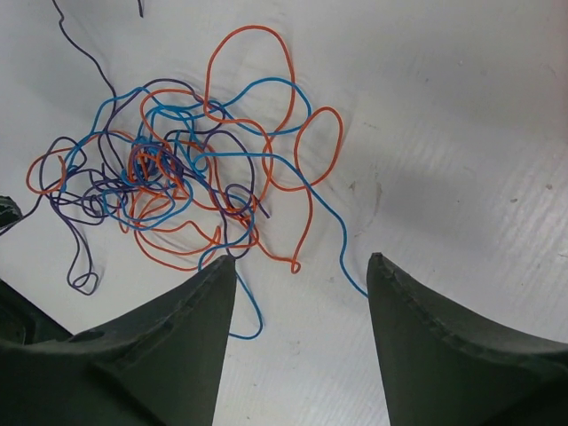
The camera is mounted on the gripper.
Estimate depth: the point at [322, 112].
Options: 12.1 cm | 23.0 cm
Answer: 23.0 cm
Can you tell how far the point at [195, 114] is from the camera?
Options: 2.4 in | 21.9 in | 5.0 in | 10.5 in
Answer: 10.5 in
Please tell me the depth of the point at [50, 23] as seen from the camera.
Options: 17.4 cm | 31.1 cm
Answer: 31.1 cm
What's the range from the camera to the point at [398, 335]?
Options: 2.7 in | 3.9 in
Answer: 3.9 in
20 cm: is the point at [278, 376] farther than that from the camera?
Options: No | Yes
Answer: Yes
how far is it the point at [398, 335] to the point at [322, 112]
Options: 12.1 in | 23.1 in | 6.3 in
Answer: 6.3 in
